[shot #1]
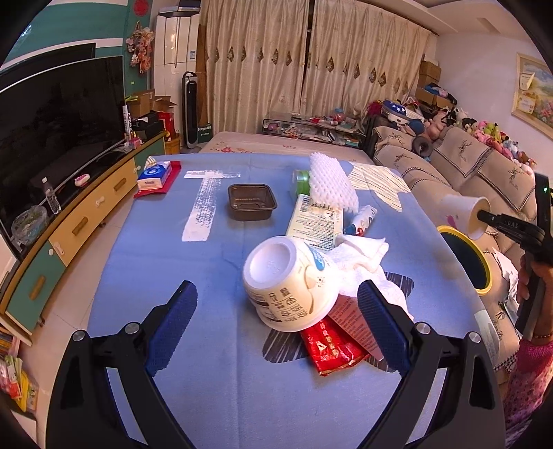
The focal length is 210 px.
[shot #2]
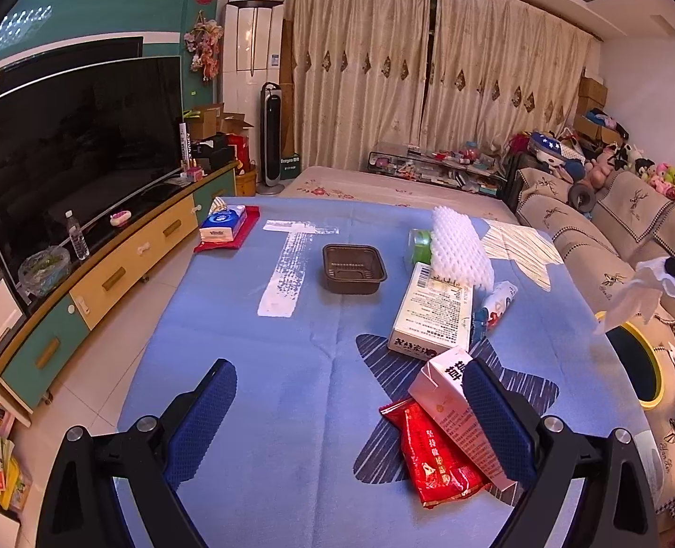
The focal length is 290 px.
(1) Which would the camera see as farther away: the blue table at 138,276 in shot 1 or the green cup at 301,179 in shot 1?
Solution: In terms of distance to the camera, between the blue table at 138,276 in shot 1 and the green cup at 301,179 in shot 1 the larger belongs to the green cup.
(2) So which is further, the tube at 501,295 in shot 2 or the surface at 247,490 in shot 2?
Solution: Given the tube at 501,295 in shot 2 and the surface at 247,490 in shot 2, the farther one from the lens is the tube at 501,295 in shot 2.
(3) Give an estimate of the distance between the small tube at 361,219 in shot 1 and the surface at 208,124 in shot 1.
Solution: From the small tube at 361,219 in shot 1 to the surface at 208,124 in shot 1 it is 2780 millimetres.
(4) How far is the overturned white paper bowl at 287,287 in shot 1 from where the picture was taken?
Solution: Seen from the camera, the overturned white paper bowl at 287,287 in shot 1 lies at a depth of 159 millimetres.
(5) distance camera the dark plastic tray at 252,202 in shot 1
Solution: The camera sees the dark plastic tray at 252,202 in shot 1 at a depth of 354 millimetres.
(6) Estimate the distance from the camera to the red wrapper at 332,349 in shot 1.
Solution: The red wrapper at 332,349 in shot 1 appears at a camera distance of 179 millimetres.
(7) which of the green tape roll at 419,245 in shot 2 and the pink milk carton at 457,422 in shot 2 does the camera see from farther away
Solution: Between the green tape roll at 419,245 in shot 2 and the pink milk carton at 457,422 in shot 2, the greater distance from the camera belongs to the green tape roll.
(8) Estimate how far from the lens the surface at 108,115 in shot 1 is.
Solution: The scene depth at the surface at 108,115 in shot 1 is 1209 millimetres.
